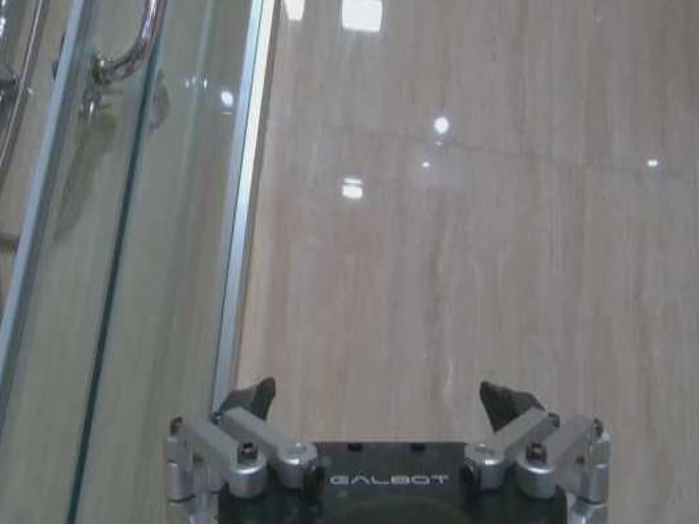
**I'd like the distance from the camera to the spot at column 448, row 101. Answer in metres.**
0.644 metres

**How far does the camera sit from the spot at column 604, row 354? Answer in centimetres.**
58.8 centimetres

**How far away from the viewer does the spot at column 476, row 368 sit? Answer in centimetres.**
58.7 centimetres

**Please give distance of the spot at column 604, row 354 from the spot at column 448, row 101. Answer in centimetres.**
34.9 centimetres

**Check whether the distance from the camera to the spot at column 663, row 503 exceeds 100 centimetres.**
No

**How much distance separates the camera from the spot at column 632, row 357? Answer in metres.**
0.588 metres

